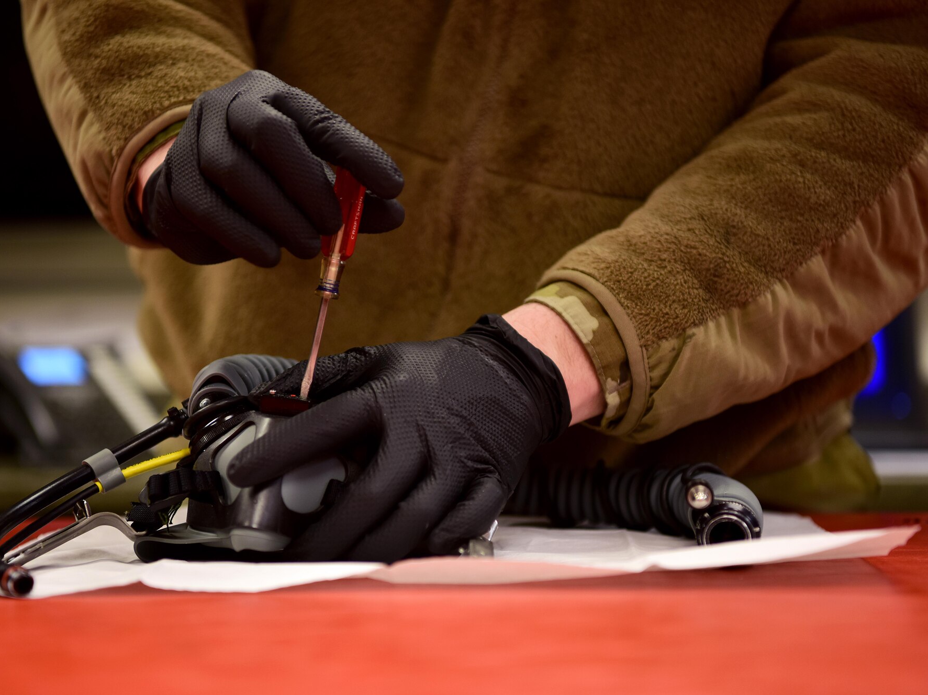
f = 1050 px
Need depth of the camouflage uniform sleeve located at (594, 345) from the camera. No need to be exact. approx. 60 centimeters
Need depth of the black nitrile glove located at (416, 438) from the camera. No need to be exact. approx. 51 centimeters
Need depth of the screwdriver shaft located at (313, 349) from the camera. No need to be exact. approx. 55 centimeters
Need depth of the black rubber tubing located at (12, 521) from the camera. No need to be exact. approx. 50 centimeters
